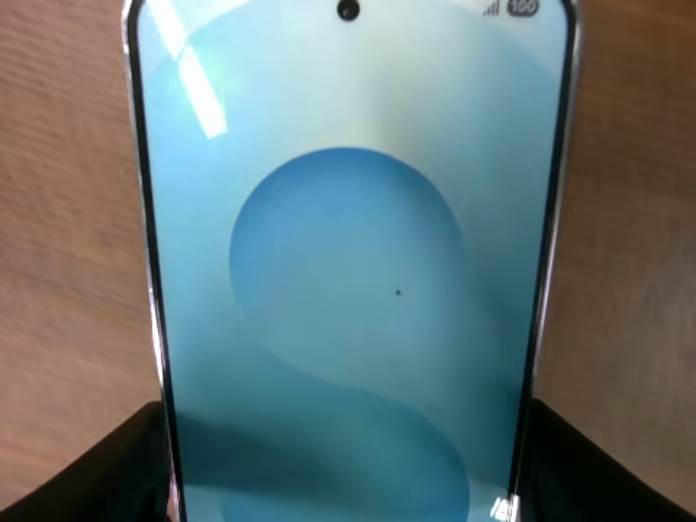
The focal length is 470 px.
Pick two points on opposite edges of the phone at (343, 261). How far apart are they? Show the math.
Actual size ≈ 6.7 cm
Endpoints: (148, 261), (550, 261)
Size in the image = 550 - 148 = 402 px
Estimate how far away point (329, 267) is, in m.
0.075
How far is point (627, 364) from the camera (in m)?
0.097
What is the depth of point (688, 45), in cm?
8.0
